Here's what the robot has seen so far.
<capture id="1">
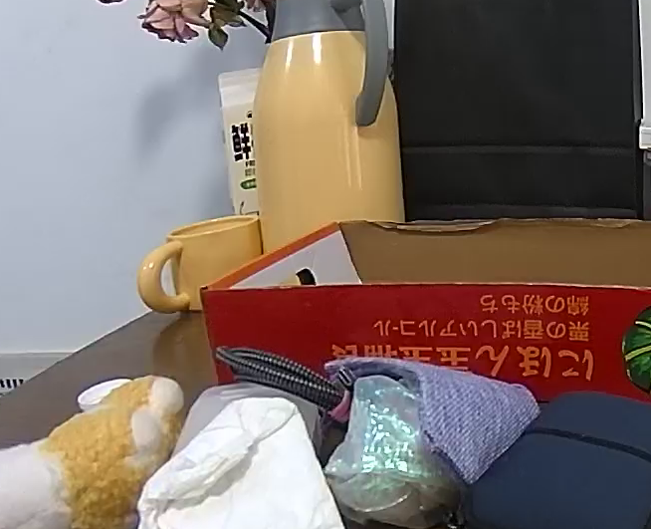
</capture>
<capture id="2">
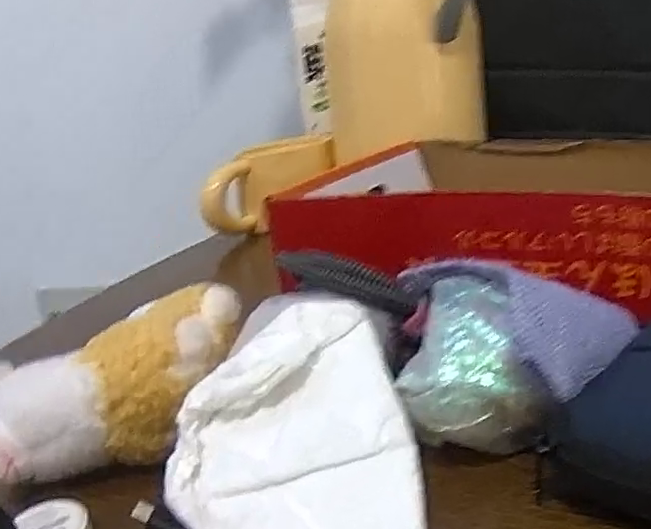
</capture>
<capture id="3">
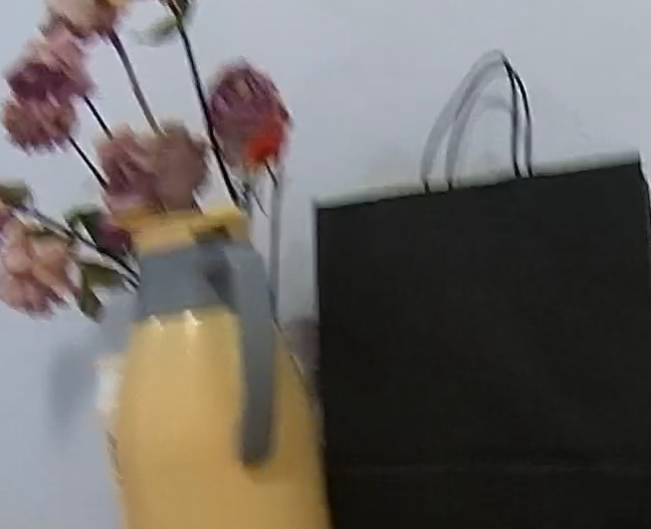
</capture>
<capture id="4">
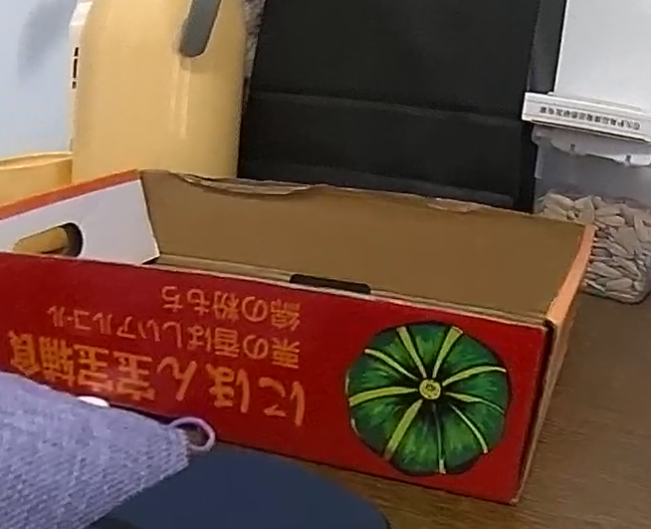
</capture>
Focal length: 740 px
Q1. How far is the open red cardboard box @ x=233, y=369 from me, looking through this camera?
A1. 280 mm

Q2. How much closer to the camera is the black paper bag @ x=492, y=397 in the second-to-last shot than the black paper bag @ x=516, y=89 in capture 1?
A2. 232 mm

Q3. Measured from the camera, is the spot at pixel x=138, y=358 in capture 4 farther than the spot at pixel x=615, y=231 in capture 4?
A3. nope

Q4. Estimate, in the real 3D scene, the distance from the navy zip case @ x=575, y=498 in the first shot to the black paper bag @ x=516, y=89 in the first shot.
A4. 557 mm

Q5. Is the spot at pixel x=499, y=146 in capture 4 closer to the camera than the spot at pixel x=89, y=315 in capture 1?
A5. yep

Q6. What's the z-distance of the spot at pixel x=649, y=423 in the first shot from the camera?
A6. 298 mm

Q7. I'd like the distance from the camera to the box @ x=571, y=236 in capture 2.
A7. 354 mm

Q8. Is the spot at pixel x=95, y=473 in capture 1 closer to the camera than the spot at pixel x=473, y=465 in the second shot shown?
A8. nope

